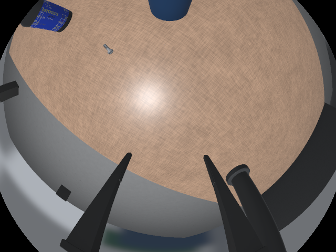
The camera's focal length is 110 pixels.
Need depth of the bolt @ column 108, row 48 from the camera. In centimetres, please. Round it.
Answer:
15
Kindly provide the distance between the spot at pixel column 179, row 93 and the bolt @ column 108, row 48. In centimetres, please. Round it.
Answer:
17
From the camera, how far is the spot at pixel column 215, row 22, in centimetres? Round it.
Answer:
14
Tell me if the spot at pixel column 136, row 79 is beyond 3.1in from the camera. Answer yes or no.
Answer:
yes
